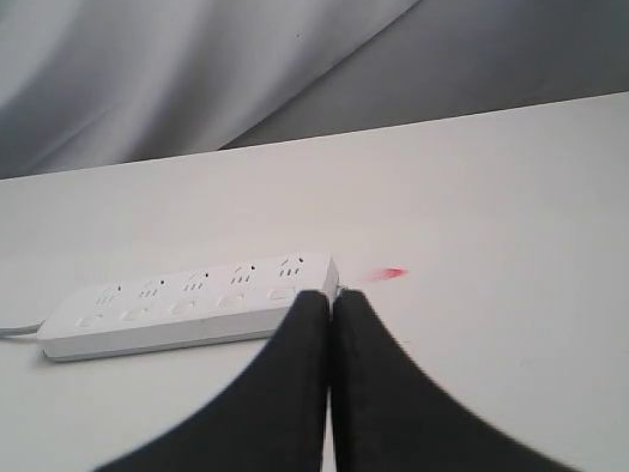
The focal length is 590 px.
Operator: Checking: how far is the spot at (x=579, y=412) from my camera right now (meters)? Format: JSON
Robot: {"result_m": 0.312}
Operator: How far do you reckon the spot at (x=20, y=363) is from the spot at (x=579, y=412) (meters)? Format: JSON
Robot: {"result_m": 0.429}
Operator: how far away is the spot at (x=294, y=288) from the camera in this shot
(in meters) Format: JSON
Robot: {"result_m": 0.436}
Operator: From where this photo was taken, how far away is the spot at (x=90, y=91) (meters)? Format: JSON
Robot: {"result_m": 1.033}
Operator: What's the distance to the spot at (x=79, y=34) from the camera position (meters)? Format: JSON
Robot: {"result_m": 0.966}
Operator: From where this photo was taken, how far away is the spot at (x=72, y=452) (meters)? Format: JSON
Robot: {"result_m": 0.401}
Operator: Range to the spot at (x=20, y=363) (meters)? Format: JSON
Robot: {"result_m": 0.509}
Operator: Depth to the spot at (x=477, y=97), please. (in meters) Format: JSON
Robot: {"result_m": 0.843}
